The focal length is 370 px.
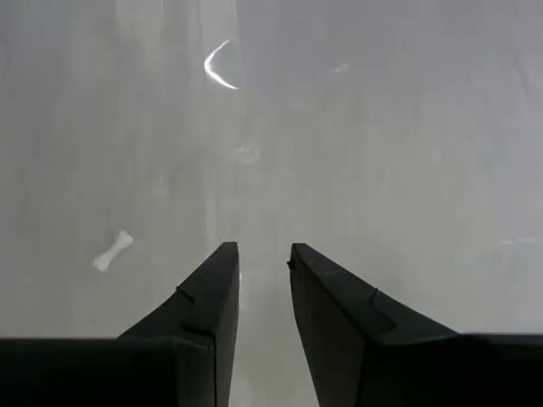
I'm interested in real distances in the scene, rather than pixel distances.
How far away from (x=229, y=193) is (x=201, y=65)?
8.7 cm

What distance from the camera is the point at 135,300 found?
189 millimetres

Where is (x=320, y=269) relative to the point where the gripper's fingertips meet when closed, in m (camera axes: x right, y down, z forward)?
(0.011, -0.003, -0.021)

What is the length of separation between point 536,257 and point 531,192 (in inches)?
1.32

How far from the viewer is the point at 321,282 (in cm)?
8.2

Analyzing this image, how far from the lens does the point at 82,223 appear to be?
0.202 meters

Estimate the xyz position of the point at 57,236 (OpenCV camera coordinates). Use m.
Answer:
(-0.123, 0.019, 0.200)

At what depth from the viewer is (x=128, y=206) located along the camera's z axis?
20.4cm

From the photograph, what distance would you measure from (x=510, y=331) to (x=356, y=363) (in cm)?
15.5

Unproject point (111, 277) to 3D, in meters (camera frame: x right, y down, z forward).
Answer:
(-0.087, 0.040, 0.193)

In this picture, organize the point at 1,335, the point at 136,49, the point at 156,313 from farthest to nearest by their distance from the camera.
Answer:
the point at 136,49, the point at 1,335, the point at 156,313

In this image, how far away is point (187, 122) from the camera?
21.8 centimetres

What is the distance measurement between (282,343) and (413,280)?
0.072m

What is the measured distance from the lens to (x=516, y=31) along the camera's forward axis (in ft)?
0.752

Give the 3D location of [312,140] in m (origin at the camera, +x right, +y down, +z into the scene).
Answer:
(0.023, -0.036, 0.212)

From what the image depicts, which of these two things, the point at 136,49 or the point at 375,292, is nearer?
the point at 375,292

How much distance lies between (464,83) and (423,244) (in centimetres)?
9.9

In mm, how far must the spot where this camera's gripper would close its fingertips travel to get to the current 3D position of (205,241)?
95

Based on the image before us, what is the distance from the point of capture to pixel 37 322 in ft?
0.615

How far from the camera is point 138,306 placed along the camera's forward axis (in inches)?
7.42

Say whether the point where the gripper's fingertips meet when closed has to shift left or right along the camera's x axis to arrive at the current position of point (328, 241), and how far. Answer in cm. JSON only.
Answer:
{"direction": "right", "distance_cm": 2.9}

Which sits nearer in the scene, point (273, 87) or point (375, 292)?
point (375, 292)

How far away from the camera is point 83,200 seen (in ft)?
0.673

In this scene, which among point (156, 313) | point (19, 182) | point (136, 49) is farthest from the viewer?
point (136, 49)

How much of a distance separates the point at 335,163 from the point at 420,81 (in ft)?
0.234

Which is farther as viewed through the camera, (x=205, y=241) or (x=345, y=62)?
(x=345, y=62)

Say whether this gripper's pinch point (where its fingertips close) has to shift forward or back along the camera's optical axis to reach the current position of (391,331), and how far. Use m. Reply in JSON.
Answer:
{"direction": "back", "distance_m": 0.047}
